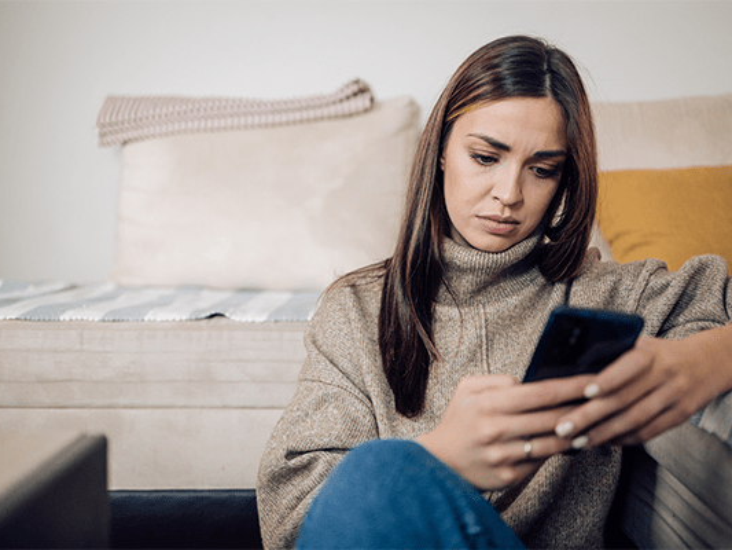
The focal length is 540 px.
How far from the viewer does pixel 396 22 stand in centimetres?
167

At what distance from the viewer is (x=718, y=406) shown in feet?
1.55

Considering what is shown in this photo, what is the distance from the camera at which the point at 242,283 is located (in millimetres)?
1428

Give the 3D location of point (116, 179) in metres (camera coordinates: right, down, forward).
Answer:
(-0.82, -0.31, 1.79)

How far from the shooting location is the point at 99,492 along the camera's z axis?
0.40 meters

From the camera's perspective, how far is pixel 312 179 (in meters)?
1.46

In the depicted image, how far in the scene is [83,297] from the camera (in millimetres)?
1268

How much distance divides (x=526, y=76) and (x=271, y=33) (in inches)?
49.9

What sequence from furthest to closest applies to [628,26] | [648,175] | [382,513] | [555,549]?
1. [628,26]
2. [648,175]
3. [555,549]
4. [382,513]

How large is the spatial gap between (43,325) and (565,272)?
0.95 metres

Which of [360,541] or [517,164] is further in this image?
[517,164]

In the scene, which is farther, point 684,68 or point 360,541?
point 684,68

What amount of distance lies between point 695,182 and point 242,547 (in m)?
1.23

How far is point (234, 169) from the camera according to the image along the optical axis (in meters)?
1.47

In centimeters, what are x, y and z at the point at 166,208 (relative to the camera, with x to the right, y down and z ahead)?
(-54, -18, 149)

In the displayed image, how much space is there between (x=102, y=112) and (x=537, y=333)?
1.44 m

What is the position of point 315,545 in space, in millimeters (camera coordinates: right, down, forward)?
(-38, 204, 411)

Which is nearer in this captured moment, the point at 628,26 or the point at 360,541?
the point at 360,541

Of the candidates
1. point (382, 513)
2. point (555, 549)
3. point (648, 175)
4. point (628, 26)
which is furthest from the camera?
point (628, 26)

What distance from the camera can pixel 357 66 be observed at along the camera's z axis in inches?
66.8

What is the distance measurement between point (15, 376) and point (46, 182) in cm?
96

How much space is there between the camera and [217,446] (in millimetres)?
1052

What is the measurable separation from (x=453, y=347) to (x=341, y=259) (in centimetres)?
76
